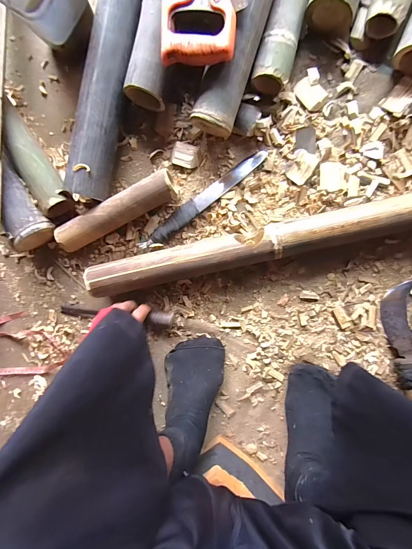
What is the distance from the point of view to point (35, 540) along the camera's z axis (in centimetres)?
14.3

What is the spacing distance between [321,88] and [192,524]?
0.63 m

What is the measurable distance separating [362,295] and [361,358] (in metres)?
0.11

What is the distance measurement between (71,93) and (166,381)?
57.9 cm

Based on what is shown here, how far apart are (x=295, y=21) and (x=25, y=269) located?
2.124 feet

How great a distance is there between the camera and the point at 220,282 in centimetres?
54.2

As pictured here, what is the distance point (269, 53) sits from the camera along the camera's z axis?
450 mm

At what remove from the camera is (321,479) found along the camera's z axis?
38.6 centimetres

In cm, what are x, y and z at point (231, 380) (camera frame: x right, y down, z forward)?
(5.0, 20.5, 55.5)

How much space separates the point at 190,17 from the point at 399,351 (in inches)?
24.67

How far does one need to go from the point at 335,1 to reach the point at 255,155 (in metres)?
0.24

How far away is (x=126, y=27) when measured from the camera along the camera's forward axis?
0.47 metres

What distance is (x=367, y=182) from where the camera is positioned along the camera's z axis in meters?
0.49

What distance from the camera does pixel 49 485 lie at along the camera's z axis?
16.8cm

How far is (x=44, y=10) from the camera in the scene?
1.373 ft

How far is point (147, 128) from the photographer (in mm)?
536

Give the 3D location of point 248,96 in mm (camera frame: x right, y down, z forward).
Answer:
(72, -304, 490)

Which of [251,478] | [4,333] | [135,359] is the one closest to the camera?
[135,359]

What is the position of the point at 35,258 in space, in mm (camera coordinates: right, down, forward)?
(-345, -33, 582)

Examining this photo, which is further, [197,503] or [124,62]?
[124,62]

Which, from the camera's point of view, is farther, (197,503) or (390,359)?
(390,359)

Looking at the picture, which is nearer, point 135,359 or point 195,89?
point 135,359

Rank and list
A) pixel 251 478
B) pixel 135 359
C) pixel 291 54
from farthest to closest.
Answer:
pixel 251 478
pixel 291 54
pixel 135 359
